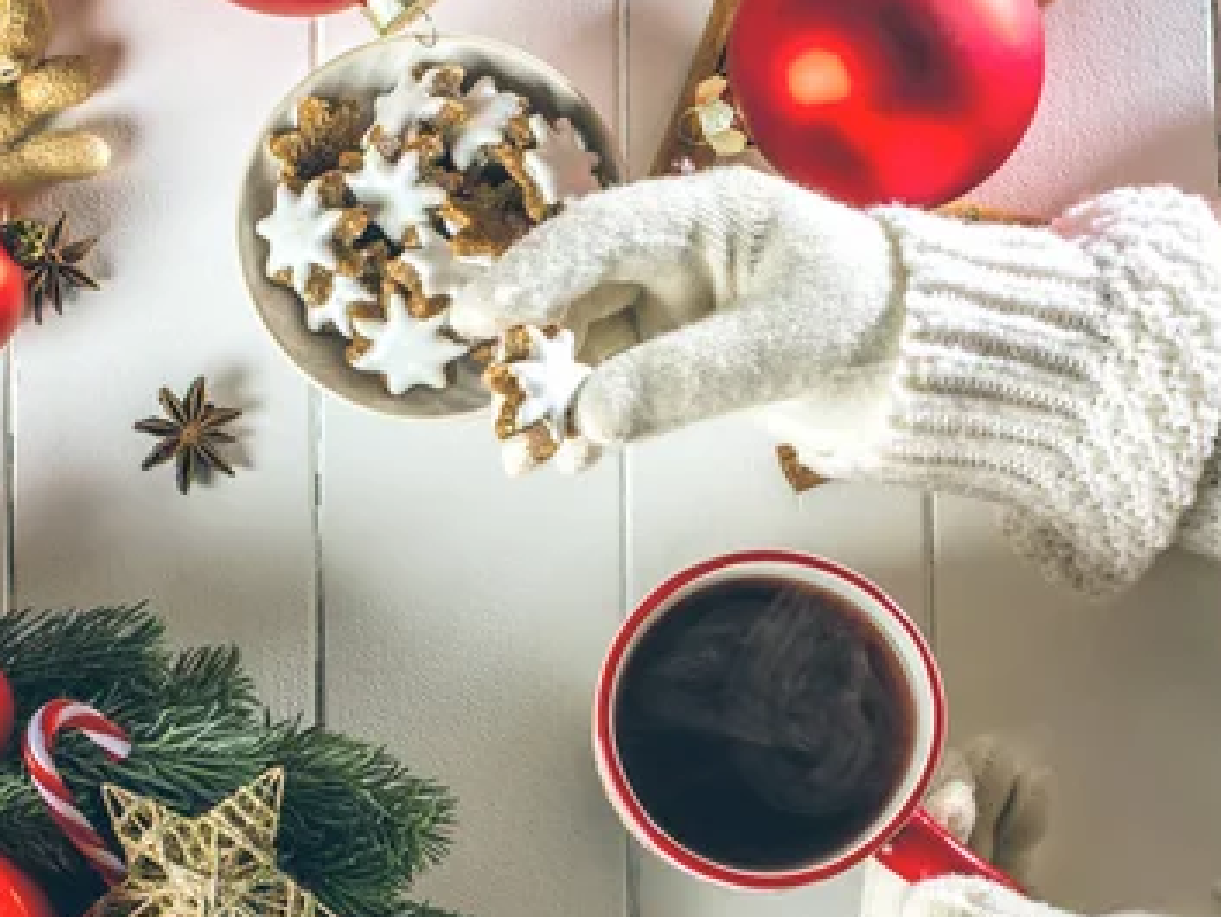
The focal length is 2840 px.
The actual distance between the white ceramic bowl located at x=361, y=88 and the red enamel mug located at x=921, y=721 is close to 241 mm.
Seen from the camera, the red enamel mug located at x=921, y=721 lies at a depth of 757 mm.
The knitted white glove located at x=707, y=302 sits 740 mm from the camera.
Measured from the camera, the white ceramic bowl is 807 mm away.
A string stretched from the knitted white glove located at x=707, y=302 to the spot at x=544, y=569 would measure 128 mm.
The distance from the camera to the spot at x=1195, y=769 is 835 mm.
